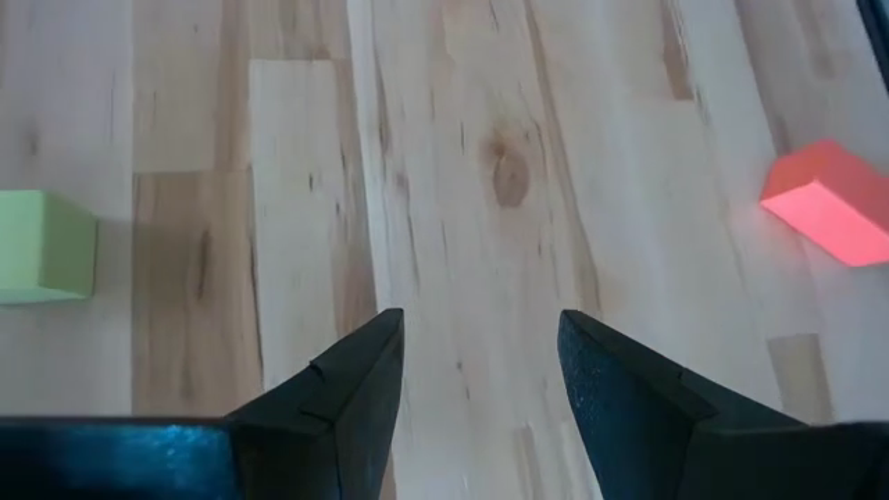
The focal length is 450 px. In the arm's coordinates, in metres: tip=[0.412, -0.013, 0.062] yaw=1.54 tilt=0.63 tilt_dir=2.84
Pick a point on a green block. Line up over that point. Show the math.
Green block: at (42, 247)
Going straight down, the gripper lands at: (440, 347)
Gap right in the picture ≈ -0.127 m
Gap up in the picture ≈ 0.027 m
Picture right, in the arm's axes = (cos(yaw), sin(yaw)) = (cos(1.54), sin(1.54)) = (0.031, 1.000)
Picture up, in the arm's axes = (-sin(yaw), cos(yaw)) = (-1.000, 0.031)
Move = gap right × picture right + gap up × picture up = -0.127 × (0.031, 1.000) + 0.027 × (-1.000, 0.031) = (-0.031, -0.126) m
Target = tip + move = (0.412, -0.013) + (-0.031, -0.126) = (0.381, -0.139) m
Length of the move = √((-0.031)² + (-0.126)²) = 0.130 m
Lined up before the move (within 0.02 m)? 0.130 ≥ 0.02, so no
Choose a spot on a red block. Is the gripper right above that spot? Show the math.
Red block: at (832, 202)
Going straight down, the gripper lands at: (440, 347)
Gap right in the picture ≈ 0.179 m
Gap up in the picture ≈ 0.065 m
Picture right, in the arm's axes = (cos(yaw), sin(yaw)) = (cos(1.54), sin(1.54)) = (0.031, 1.000)
Picture up, in the arm's axes = (-sin(yaw), cos(yaw)) = (-1.000, 0.031)
Move = gap right × picture right + gap up × picture up = 0.179 × (0.031, 1.000) + 0.065 × (-1.000, 0.031) = (-0.059, 0.181) m
Target = tip + move = (0.412, -0.013) + (-0.059, 0.181) = (0.353, 0.168) m
Length of the move = √((-0.059)² + 0.181²) = 0.190 m
Lined up (within 0.02 m)? 0.190 ≥ 0.02, so no
